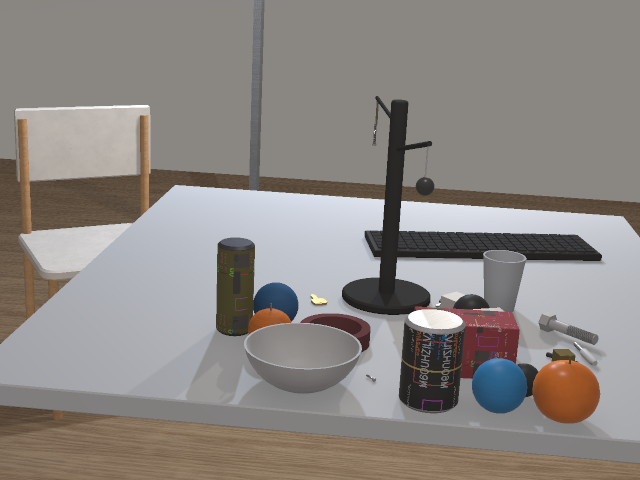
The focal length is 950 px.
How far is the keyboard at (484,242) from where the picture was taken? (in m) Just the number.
1.82

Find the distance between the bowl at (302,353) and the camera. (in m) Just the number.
1.27

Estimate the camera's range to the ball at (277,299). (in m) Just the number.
1.36

